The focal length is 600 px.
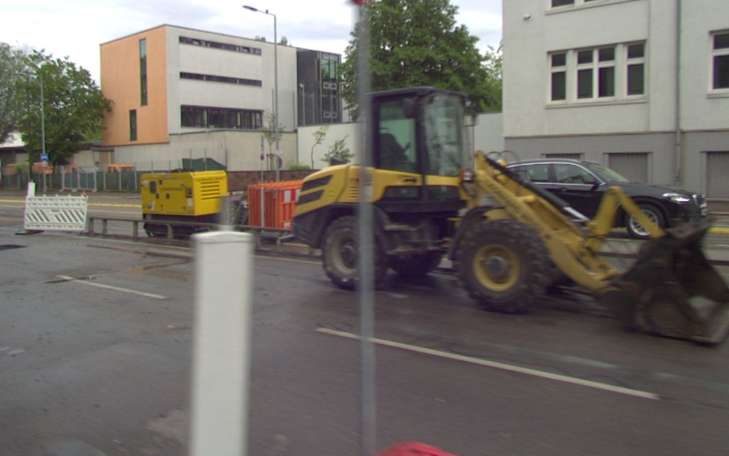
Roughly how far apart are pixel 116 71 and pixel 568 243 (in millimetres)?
57740

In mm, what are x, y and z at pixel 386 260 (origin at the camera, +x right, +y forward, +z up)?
(282, 7955, -406)

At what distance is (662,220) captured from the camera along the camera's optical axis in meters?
6.85

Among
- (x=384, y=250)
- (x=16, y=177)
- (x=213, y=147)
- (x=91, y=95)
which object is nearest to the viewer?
(x=384, y=250)

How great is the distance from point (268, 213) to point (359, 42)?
34.9 ft

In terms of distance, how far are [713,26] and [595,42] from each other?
12.8ft

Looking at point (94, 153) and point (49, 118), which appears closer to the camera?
point (49, 118)

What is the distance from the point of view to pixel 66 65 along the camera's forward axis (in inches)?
2177

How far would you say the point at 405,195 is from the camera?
7822mm

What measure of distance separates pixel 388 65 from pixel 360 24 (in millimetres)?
44160

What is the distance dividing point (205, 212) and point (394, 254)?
286 inches

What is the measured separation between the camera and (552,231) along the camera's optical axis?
7061 mm

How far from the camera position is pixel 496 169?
25.8 ft

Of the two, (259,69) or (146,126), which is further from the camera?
(259,69)

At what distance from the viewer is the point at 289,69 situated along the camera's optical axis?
62200 millimetres

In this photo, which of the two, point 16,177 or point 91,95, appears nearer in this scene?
point 91,95

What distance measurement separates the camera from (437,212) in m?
7.99

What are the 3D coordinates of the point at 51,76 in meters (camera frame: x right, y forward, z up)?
(-31.72, 57.45, 14.83)

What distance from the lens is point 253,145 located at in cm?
4872

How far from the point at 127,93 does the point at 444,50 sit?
29.9 meters

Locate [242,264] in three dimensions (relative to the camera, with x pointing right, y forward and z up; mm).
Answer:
(-2048, 10075, -606)

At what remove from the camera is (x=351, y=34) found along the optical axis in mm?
2814

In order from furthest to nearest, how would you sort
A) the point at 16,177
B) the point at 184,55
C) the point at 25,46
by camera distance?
the point at 25,46 > the point at 16,177 > the point at 184,55
